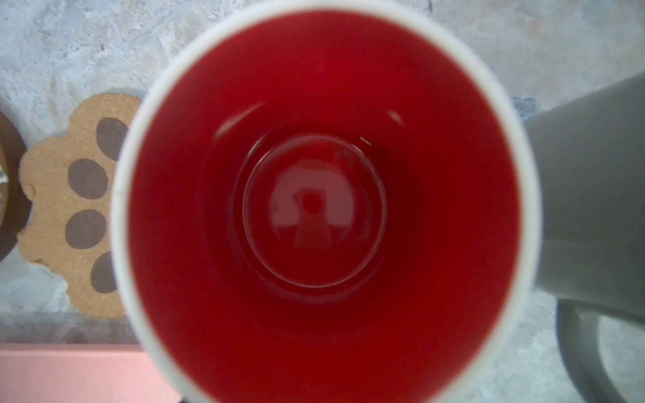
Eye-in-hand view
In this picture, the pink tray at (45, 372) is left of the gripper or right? left
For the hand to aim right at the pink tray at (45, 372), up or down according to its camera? down
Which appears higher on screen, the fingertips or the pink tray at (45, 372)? the fingertips
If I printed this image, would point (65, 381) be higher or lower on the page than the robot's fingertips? lower
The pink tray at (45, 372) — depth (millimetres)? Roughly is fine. 131 mm
